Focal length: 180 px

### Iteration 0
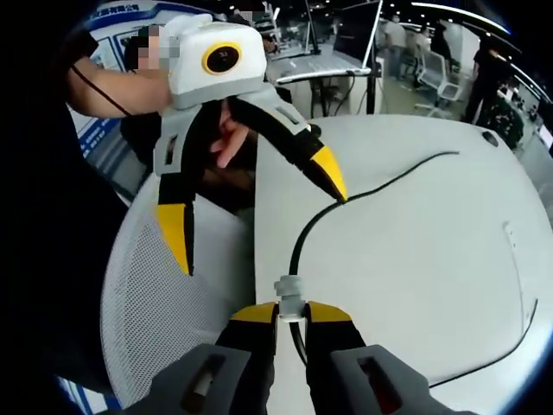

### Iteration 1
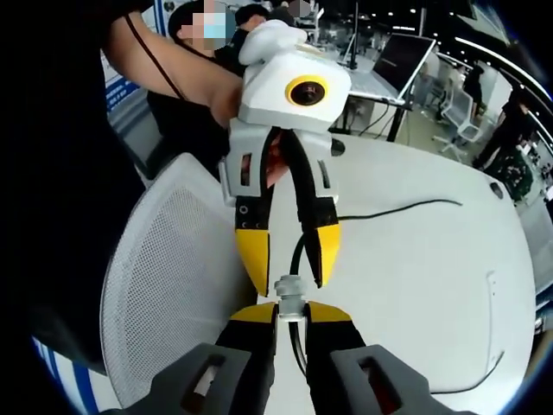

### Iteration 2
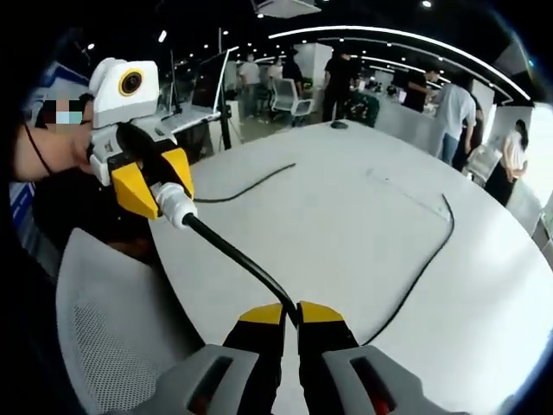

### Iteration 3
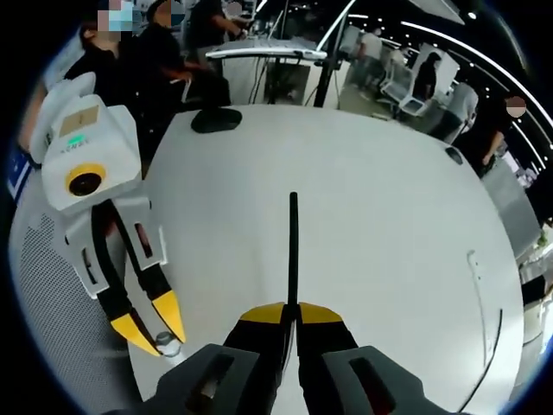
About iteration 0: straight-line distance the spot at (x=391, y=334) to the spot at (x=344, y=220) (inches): 7.7
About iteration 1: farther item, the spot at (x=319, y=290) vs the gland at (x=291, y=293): spot at (x=319, y=290)
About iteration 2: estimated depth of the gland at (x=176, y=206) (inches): 3.6
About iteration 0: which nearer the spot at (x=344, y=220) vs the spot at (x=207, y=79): spot at (x=207, y=79)
